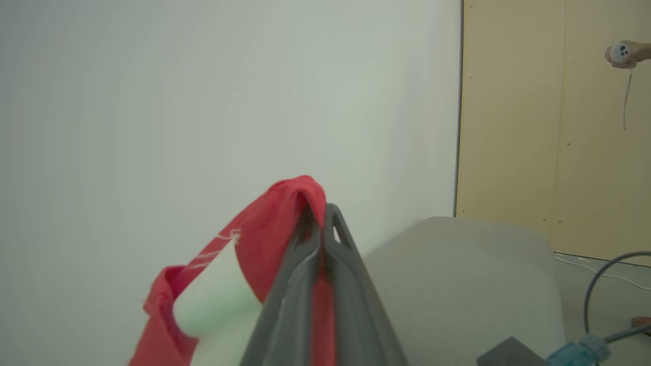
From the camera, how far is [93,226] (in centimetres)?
37.3

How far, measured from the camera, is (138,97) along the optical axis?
0.41 metres

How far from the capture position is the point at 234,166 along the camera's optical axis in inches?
21.39

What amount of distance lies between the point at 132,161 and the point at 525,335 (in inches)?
31.11

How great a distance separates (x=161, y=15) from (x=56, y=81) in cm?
19.5

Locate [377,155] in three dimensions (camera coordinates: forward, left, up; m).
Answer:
(0.959, -0.198, 0.081)

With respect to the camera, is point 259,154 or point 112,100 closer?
point 112,100

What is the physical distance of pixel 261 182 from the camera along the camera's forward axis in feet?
1.96

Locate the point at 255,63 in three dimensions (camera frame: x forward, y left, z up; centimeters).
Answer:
(55.7, 15.7, 25.5)

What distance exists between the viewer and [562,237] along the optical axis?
3.842ft

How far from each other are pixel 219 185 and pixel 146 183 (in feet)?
0.43

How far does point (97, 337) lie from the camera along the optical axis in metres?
0.38

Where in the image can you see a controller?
(622, 53)

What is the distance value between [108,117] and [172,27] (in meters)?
0.19

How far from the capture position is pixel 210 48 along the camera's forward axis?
48.2 centimetres

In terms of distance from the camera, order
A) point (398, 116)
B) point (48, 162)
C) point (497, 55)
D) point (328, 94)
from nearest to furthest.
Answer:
point (48, 162) → point (328, 94) → point (398, 116) → point (497, 55)

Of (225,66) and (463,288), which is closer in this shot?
(225,66)

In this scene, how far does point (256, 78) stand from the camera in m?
0.56
